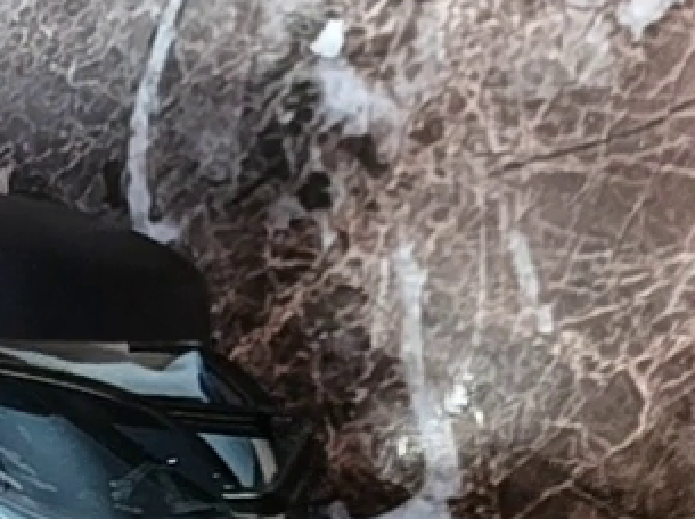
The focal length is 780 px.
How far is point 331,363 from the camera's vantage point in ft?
0.377

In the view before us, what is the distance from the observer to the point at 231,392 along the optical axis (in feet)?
0.365

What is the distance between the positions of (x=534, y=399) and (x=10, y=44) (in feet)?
0.391

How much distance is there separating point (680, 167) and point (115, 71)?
0.095m

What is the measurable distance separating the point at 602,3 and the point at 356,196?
4.4cm

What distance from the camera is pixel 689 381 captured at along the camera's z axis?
93 millimetres

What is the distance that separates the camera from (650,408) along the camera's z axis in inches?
3.76

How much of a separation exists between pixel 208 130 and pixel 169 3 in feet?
0.080

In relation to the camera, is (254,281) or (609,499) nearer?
(609,499)

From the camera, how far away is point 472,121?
10.5cm

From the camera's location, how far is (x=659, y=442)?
0.312 feet

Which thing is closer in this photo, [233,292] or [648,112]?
[648,112]

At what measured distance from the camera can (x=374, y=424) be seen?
4.41 inches

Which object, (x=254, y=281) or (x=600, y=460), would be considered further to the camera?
(x=254, y=281)

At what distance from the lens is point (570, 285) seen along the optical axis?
10.0 centimetres

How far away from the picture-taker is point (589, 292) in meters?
0.099

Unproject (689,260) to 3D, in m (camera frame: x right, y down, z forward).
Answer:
(0.043, 0.001, 0.093)

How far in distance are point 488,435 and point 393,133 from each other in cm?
4.4

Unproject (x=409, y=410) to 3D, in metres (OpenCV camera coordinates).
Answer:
(0.009, 0.022, 0.110)

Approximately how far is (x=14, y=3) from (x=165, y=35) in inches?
1.69

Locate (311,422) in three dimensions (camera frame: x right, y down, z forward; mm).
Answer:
(-5, 25, 116)
